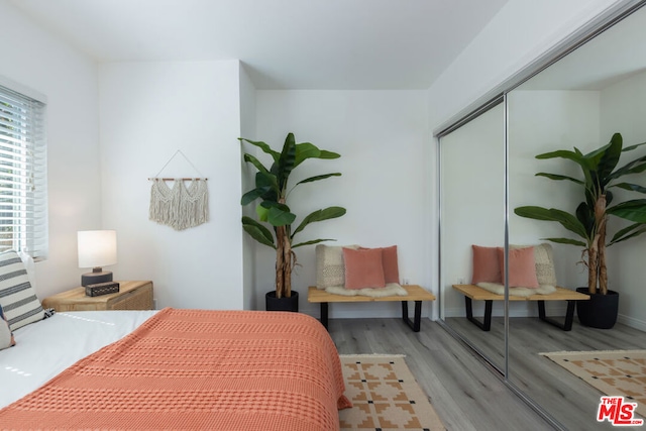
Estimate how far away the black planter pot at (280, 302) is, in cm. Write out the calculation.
Opposite edges: (265, 300), (298, 301)
True span ≈ 33.8 cm
Span in the image = √((298 - 265)² + (301 - 300)²) = 33 px
Focal length ≈ 290 px
Distance = focal length · true span / span in the image = 290 · 33.8 / 33 = 297.0 cm
